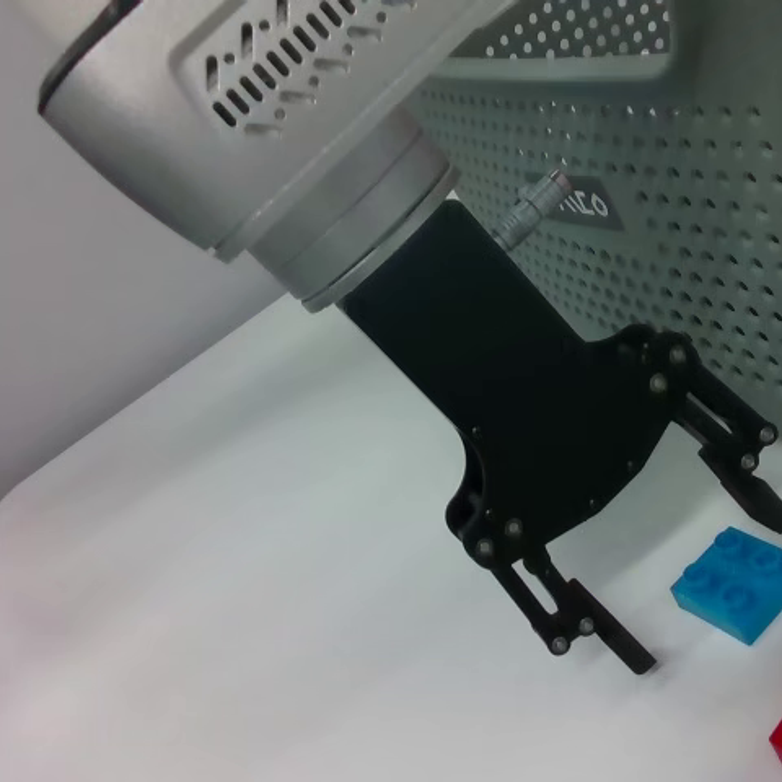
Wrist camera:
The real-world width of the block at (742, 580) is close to 3.0 centimetres.
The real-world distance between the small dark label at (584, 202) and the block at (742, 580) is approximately 13.9 centimetres.
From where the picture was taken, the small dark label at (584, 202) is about 34.6 centimetres away.
